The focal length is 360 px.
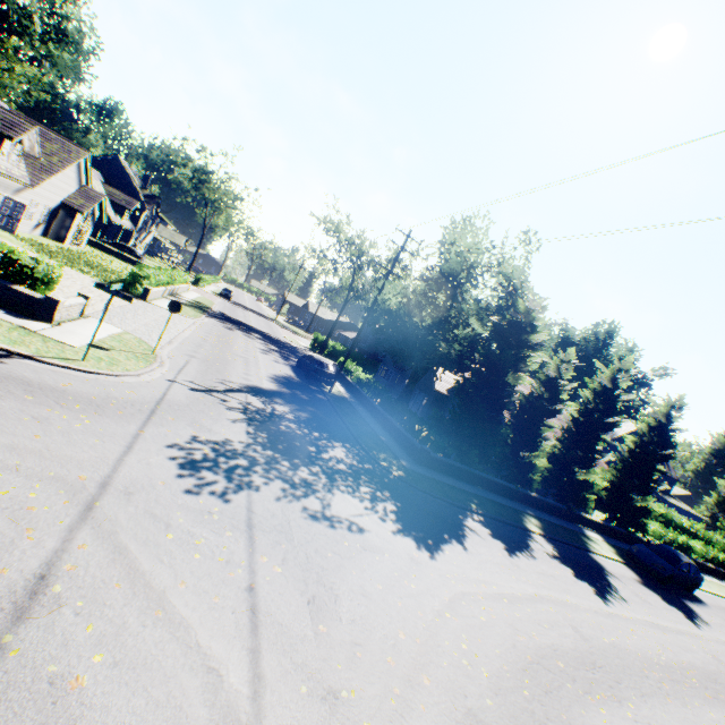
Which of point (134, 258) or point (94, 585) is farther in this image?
point (134, 258)

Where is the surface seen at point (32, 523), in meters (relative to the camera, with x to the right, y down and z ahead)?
(-4.56, 2.23, 5.01)

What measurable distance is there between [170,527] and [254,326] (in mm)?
36597

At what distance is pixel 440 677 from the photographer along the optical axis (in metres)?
5.89

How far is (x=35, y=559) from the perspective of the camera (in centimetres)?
457

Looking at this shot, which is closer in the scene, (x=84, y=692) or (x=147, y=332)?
(x=84, y=692)

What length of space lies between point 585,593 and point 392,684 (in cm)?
1071

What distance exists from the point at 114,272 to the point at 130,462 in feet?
95.0

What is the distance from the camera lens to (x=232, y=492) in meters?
8.07

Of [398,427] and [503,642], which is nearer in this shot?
[503,642]

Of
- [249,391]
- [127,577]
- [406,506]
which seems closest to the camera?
[127,577]

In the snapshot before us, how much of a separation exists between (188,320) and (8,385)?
18326 mm

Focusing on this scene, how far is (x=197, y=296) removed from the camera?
42.0m

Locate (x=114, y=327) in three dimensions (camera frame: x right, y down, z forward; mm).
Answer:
(-10301, -1438, 15086)

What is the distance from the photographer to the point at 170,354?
51.4ft

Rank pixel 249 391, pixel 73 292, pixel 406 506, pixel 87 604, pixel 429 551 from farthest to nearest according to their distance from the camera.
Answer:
pixel 73 292, pixel 249 391, pixel 406 506, pixel 429 551, pixel 87 604

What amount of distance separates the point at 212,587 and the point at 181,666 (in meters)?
1.25

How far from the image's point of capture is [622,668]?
352 inches

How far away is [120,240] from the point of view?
49625 mm

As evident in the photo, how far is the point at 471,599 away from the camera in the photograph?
859 cm

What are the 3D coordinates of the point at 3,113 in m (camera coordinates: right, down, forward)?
(-21.53, -14.93, 21.77)

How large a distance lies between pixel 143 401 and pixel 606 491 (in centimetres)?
3006

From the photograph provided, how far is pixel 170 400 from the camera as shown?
437 inches
